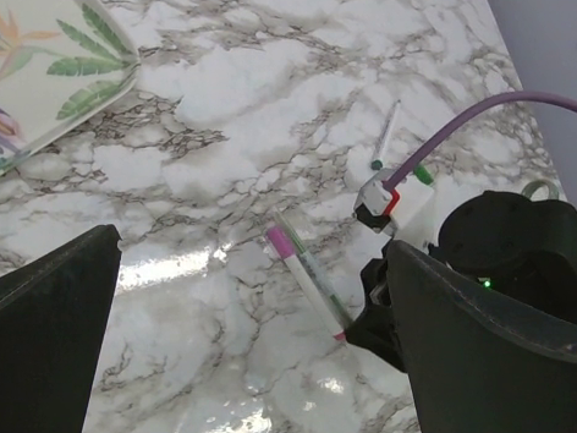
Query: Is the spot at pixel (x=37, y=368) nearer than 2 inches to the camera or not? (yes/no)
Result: no
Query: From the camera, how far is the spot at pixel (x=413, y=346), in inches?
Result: 4.9 inches, roughly.
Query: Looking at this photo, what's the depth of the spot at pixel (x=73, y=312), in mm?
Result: Close to 116 millimetres.
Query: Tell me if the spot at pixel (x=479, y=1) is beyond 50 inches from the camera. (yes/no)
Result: no
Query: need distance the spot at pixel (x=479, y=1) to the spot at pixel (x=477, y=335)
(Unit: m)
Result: About 0.835 metres, straight-line.
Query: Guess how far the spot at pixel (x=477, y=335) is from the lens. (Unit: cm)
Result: I'd estimate 8.7 centimetres.
